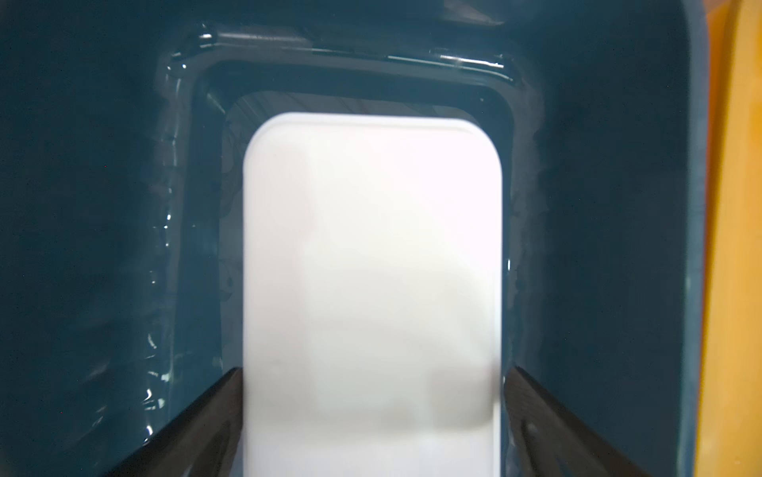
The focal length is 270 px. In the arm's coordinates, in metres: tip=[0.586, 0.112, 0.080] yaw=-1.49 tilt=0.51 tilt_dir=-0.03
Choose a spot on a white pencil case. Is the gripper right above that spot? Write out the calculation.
White pencil case: pixel (370, 268)
Going straight down, the gripper lands at: (378, 383)
Error right in the picture ≈ -0.003 m
Error up in the picture ≈ 0.039 m
Picture right, in the arm's axes = (cos(yaw), sin(yaw)) = (cos(-1.49), sin(-1.49)) = (0.081, -0.997)
Picture up, in the arm's axes = (-sin(yaw), cos(yaw)) = (0.997, 0.081)
Move = error right * picture right + error up * picture up = -0.003 * (0.081, -0.997) + 0.039 * (0.997, 0.081) = (0.039, 0.006) m
New position = tip + move = (0.586, 0.112) + (0.039, 0.006) = (0.625, 0.118) m
Length of the move = sqrt(0.039^2 + 0.006^2) = 0.039 m
Lined up (within 0.02 m)? 0.039 >= 0.02, so no
